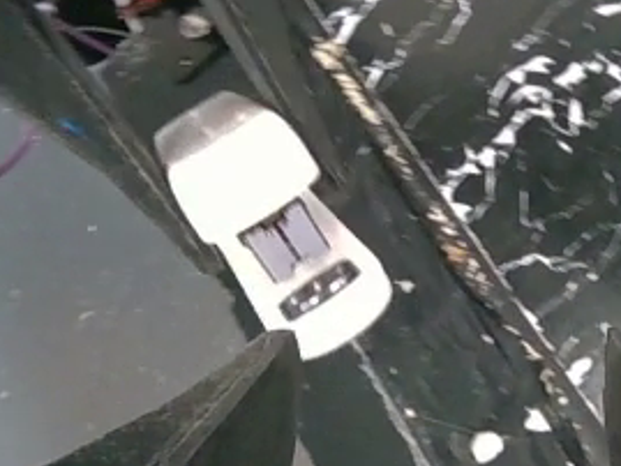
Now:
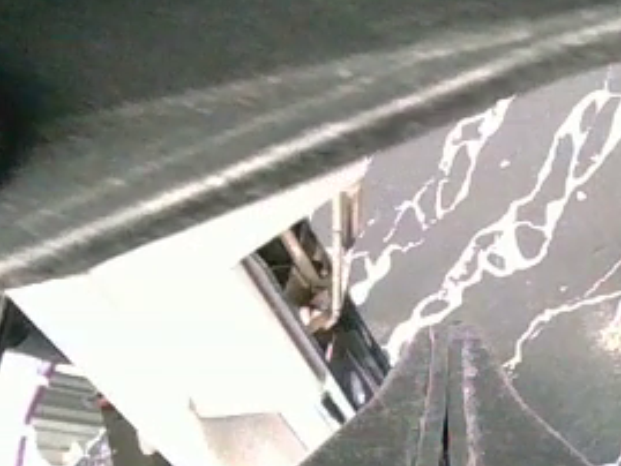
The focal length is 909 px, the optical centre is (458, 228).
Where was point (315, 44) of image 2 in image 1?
out of view
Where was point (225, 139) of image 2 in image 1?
out of view
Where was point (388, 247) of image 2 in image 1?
out of view
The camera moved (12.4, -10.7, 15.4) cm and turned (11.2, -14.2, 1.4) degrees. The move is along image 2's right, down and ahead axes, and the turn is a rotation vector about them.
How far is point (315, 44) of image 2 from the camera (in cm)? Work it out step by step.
Match in image 1: out of view, so can't triangulate
Estimated depth ≈ 6.5 cm
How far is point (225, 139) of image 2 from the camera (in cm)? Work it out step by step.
Match in image 1: out of view, so can't triangulate
Estimated depth ≈ 6.5 cm
